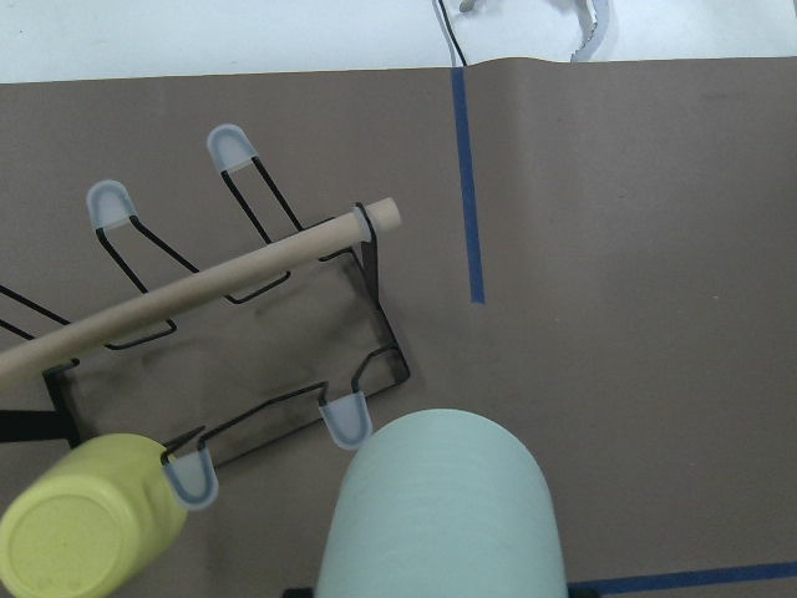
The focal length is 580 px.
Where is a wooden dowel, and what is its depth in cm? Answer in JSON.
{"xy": [188, 293], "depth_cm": 24.2}
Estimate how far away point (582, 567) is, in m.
0.401
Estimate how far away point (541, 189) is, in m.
0.450
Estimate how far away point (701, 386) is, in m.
0.428
